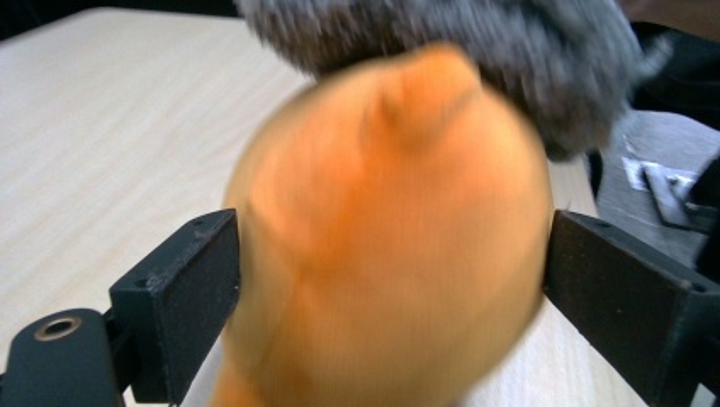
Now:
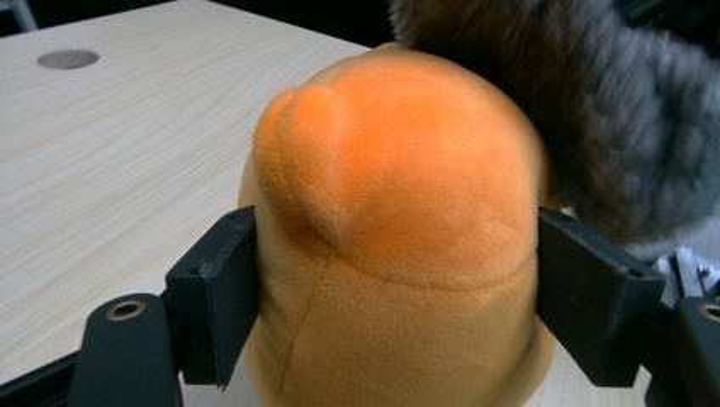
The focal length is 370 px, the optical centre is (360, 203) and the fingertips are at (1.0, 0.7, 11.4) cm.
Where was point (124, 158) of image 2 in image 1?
[34, 187]
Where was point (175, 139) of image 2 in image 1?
[90, 158]
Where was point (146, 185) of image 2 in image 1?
[63, 210]
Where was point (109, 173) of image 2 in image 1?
[18, 206]
